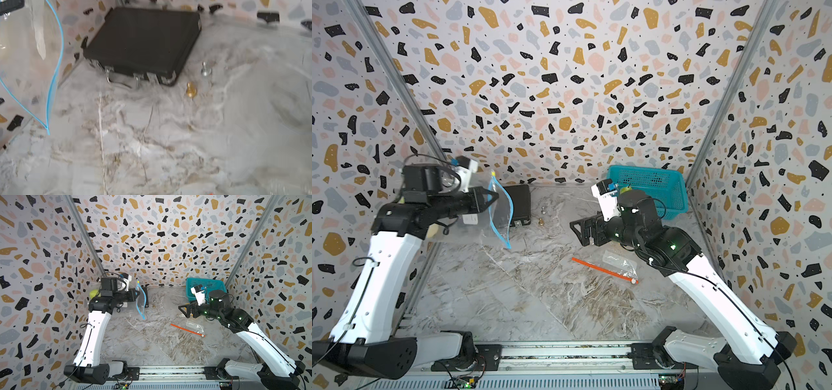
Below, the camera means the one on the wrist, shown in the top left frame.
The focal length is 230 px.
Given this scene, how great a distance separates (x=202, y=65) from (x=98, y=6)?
471 millimetres

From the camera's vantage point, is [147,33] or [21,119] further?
[21,119]

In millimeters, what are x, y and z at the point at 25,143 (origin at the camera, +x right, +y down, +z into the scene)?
(-375, 123, 629)

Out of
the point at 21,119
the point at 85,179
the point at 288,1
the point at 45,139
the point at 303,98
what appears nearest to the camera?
the point at 303,98

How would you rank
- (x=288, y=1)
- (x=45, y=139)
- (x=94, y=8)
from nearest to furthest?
(x=288, y=1)
(x=45, y=139)
(x=94, y=8)

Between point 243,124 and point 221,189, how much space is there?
0.14 m

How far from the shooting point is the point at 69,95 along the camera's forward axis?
68.0 cm

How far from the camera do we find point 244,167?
0.44 meters

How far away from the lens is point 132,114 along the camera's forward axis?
0.58m

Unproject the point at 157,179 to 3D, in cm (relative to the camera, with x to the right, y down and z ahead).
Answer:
(0.2, 15.9, 47.3)

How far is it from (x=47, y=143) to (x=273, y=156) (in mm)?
544

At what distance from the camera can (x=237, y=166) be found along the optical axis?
0.45 meters

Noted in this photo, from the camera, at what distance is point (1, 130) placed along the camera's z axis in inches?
27.44

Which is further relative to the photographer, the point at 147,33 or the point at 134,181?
the point at 147,33

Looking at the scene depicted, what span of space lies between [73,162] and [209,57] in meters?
0.43

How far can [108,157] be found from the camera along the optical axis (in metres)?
0.53

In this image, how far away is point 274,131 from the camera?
46.1 centimetres

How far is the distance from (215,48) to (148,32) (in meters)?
0.18

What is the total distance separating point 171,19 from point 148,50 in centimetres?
10.9

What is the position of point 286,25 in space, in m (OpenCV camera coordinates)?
(0.331, -0.172, 0.600)

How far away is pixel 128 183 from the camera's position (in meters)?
0.49

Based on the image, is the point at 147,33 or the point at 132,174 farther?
the point at 147,33

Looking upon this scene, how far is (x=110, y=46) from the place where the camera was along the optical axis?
25.25 inches
